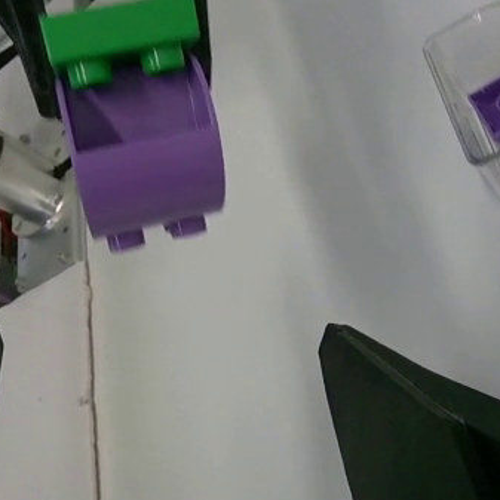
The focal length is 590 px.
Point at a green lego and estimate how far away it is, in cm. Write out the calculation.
Location: (152, 30)
Opposite edges: (48, 56), (198, 25)
Span in pixels = sqrt((198 - 48)^2 + (56 - 25)^2) = 153 px
Physical span ≈ 3.1 cm
Depth = focal length * physical span / span in pixels = 590 * 3.1 / 153 = 12.0 cm
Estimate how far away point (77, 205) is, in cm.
55.0
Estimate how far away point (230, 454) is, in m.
0.360
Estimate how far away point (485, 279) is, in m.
0.298
